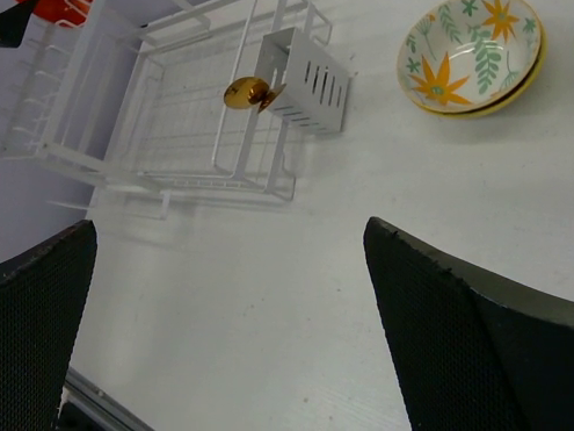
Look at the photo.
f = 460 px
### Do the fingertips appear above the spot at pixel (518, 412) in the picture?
Yes.

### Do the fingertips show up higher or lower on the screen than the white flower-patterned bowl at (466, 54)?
In the 2D image, the fingertips appear lower than the white flower-patterned bowl at (466, 54).

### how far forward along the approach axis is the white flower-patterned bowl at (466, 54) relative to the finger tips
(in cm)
Something like 28.7 centimetres.

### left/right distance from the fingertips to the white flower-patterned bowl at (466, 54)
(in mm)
Something like 231 millimetres right.

